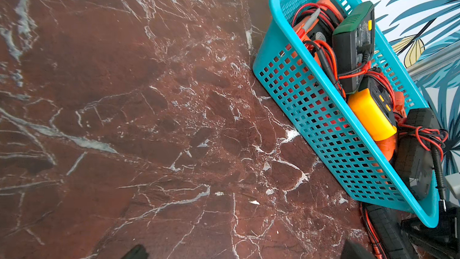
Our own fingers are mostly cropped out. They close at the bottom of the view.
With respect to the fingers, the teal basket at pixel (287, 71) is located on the right.
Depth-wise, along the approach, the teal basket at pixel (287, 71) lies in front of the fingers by 211 mm.
